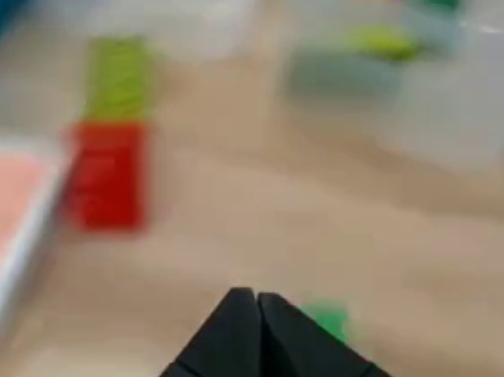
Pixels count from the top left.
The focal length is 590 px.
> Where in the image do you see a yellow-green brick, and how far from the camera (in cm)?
(121, 74), 31 cm
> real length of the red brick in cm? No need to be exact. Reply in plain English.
A ruler laid along the red brick would read about 5 cm.
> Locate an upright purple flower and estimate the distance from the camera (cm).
I can't spot any upright purple flower.
